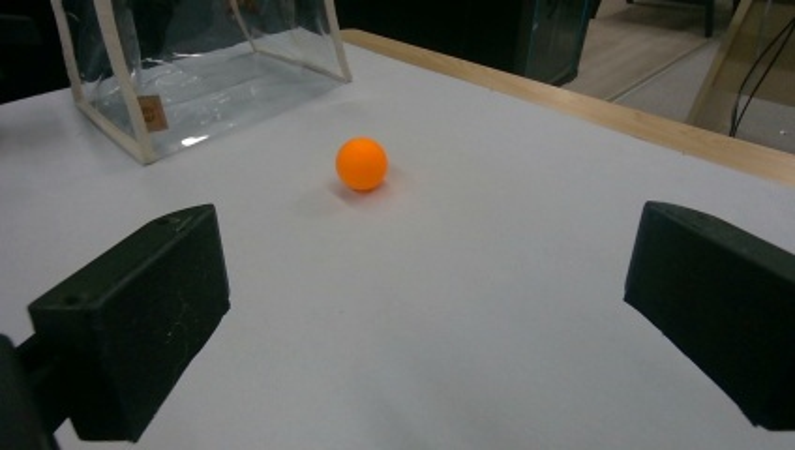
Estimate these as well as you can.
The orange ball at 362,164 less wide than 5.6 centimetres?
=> Yes
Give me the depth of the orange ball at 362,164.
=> 30 centimetres from the camera.
